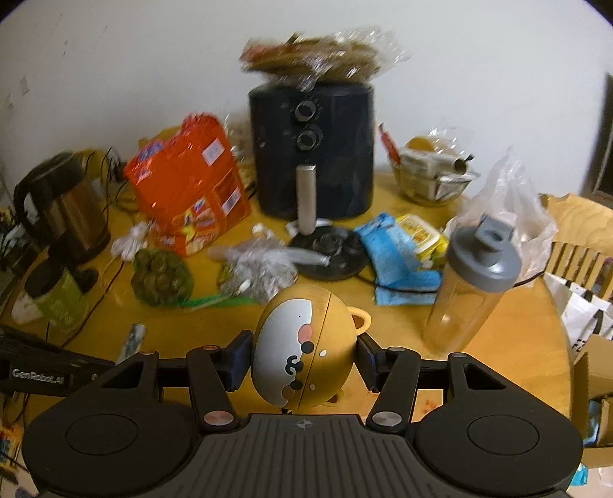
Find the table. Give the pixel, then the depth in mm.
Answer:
(517, 345), 347 mm

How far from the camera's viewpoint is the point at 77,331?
1.319 feet

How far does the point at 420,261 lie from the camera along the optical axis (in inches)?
17.04

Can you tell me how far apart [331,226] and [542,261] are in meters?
0.398

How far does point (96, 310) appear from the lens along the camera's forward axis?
440 millimetres

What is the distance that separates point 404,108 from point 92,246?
875 millimetres

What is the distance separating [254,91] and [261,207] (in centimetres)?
25.3

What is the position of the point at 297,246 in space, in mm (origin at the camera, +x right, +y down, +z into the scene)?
(-9, -38, 516)

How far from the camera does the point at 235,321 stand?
42.2cm

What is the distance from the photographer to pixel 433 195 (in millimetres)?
593

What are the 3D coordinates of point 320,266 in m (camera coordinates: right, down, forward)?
(0.029, -0.002, 0.473)

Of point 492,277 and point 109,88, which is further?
point 109,88

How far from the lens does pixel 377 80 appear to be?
62.0 cm

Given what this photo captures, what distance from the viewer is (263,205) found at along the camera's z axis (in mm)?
610

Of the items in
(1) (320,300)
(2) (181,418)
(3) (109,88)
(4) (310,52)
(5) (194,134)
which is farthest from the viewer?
(3) (109,88)

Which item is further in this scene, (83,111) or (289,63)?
(83,111)

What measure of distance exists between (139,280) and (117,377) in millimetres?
439

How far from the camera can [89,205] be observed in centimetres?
53.8
